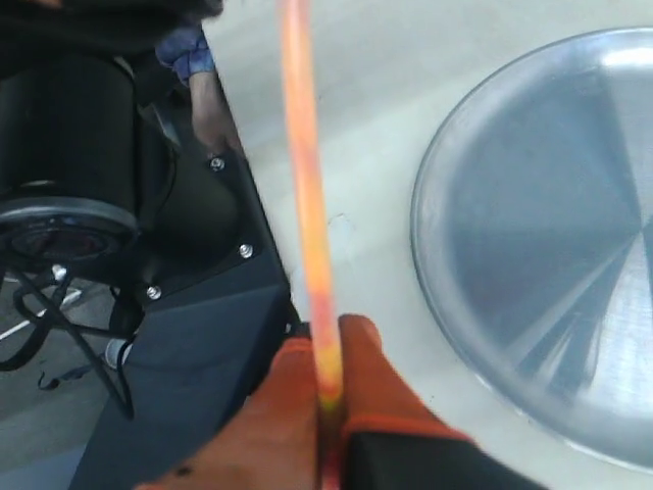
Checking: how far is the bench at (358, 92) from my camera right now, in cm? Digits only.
38.3
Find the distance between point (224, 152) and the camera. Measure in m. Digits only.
0.372
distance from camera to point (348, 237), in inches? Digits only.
13.5
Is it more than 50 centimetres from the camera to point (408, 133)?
nope
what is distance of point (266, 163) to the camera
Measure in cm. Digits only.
38.2
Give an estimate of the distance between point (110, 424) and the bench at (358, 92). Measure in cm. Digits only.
30.9
